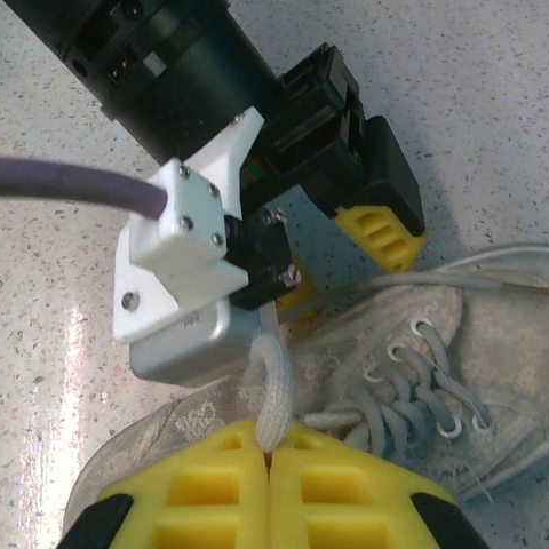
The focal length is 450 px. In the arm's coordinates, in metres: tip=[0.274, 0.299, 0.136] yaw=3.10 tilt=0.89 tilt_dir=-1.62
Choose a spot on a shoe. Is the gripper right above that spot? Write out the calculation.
Shoe: at (459, 376)
Going straight down, the gripper lands at: (270, 467)
Offset right in the image ≈ 0.076 m
Offset up in the image ≈ 0.031 m
Image right, in the arm's axes = (cos(yaw), sin(yaw)) = (cos(3.10), sin(3.10)) = (-0.999, 0.042)
Image up, in the arm's axes = (-sin(yaw), cos(yaw)) = (-0.042, -0.999)
Move = offset right · image right + offset up · image up = 0.076 · (-0.999, 0.042) + 0.031 · (-0.042, -0.999) = (-0.077, -0.028) m
Target = tip + move = (0.274, 0.299) + (-0.077, -0.028) = (0.197, 0.271) m
Length of the move = √((-0.077)² + (-0.028)²) = 0.082 m
Lined up (within 0.02 m)? 0.082 ≥ 0.02, so no
